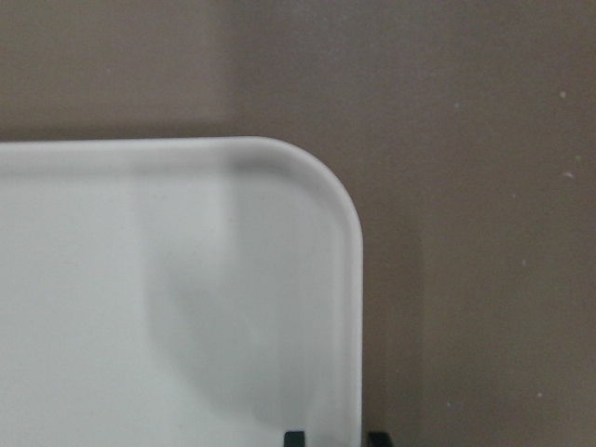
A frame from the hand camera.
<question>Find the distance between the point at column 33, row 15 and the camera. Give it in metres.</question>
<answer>0.149 metres.</answer>
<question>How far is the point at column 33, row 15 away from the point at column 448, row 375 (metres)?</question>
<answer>0.191 metres.</answer>
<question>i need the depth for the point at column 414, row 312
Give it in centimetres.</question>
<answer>14.8 centimetres.</answer>
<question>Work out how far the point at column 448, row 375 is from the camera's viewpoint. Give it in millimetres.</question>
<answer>149 millimetres.</answer>
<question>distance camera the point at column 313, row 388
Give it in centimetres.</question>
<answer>15.2 centimetres.</answer>
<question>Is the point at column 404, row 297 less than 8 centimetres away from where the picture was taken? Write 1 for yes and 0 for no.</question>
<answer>0</answer>
